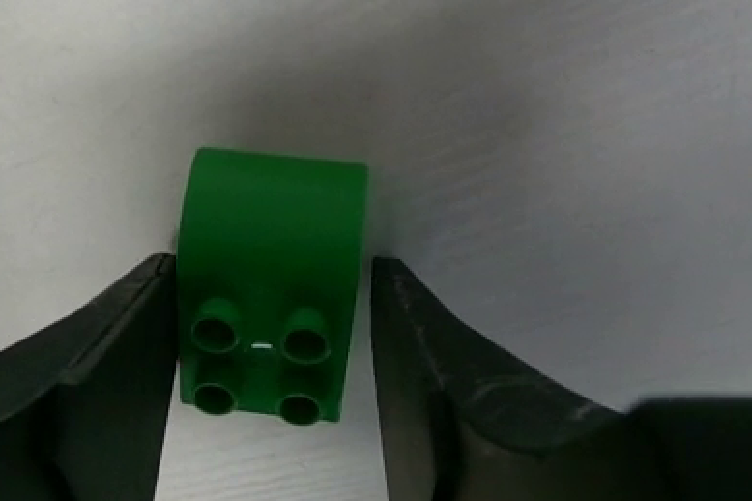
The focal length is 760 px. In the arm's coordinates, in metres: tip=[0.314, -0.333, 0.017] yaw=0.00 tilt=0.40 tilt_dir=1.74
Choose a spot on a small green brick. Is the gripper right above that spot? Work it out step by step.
Small green brick: at (269, 235)
Spot straight below the gripper: (273, 274)
Error right in the image ≈ 0.001 m
Error up in the image ≈ 0.018 m
Image right, in the arm's axes = (cos(yaw), sin(yaw)) = (cos(0.00), sin(0.00)) = (1.000, 0.000)
Image up, in the arm's axes = (-sin(yaw), cos(yaw)) = (0.000, 1.000)
Move = error right × image right + error up × image up = 0.001 × (1.000, 0.000) + 0.018 × (0.000, 1.000) = (0.001, 0.018) m
New position = tip + move = (0.314, -0.333) + (0.001, 0.018) = (0.315, -0.315) m
Length of the move = √(0.001² + 0.018²) = 0.018 m
Lined up (within 0.02 m)? 0.018 < 0.02, so yes
